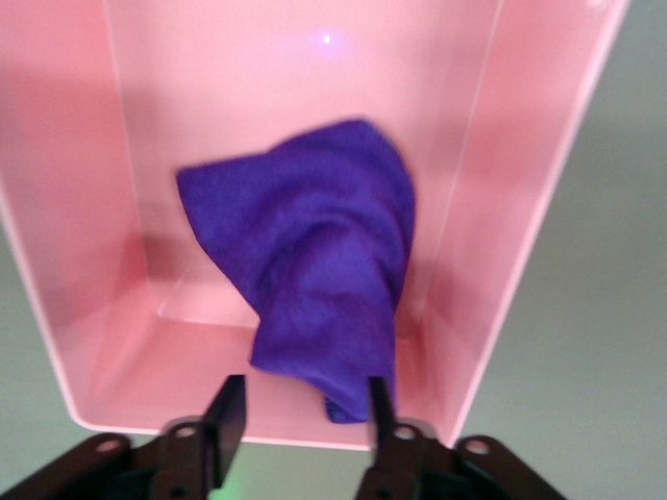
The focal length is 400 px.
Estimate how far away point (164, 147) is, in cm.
26.4
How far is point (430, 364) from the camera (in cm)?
29.9
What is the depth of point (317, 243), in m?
0.266
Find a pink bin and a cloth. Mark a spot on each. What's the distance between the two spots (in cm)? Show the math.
Pink bin: at (123, 91), depth: about 24.6 cm
Cloth: at (304, 221), depth: about 26.7 cm
Gap in the image plane: about 13.6 cm
Depth gap = 26.7 - 24.6 = 2.1 cm
Distance = sqrt(gap in the image plane^2 + depth gap^2) = sqrt(13.6^2 + 2.1^2) = 13.8 cm
